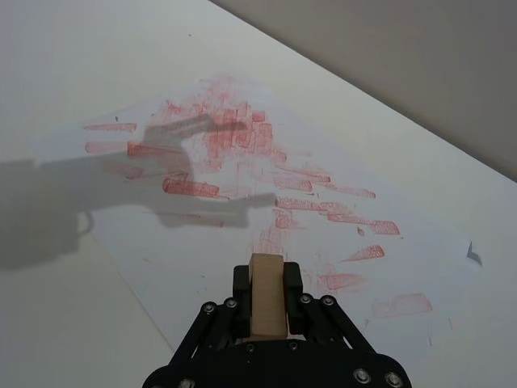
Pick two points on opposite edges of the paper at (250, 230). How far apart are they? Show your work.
True size ≈ 21.1 cm
Edge pixels: (169, 340), (321, 136)
Size in pixels = √((321 - 169)² + (340 - 136)²) = 254 px
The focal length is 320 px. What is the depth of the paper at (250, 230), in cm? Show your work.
Depth = focal length × true size / size in pixels = 320 × 21.1 / 254 = 26.6 cm
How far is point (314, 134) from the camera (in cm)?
30.1
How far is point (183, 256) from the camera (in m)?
0.235
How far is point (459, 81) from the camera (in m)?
0.292
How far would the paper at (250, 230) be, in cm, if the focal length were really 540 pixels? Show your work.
Depth = focal length × true size / size in pixels = 540 × 21.1 / 254 = 44.9 cm
